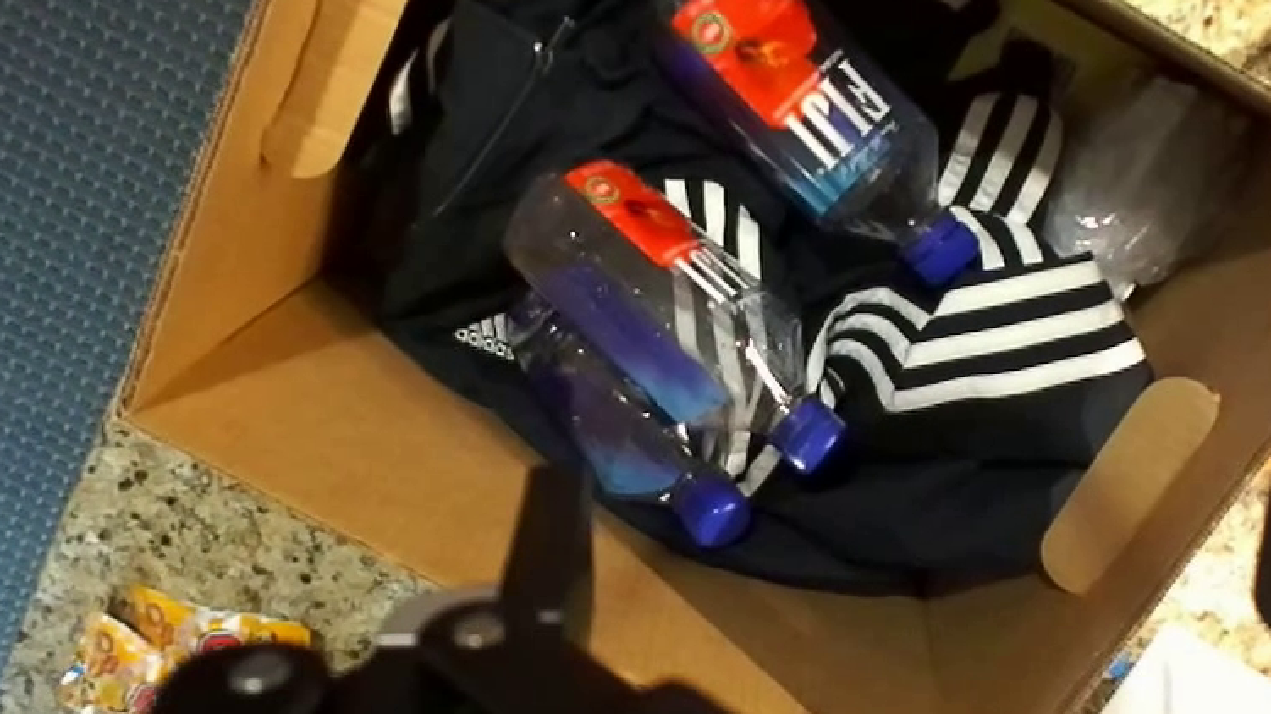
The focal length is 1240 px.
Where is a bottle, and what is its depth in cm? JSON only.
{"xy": [767, 65], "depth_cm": 52.1}
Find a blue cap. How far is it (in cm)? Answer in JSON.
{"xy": [804, 437], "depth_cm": 54.1}
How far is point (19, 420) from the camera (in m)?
1.785
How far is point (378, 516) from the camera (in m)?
0.519
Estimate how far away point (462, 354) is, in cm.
64.5
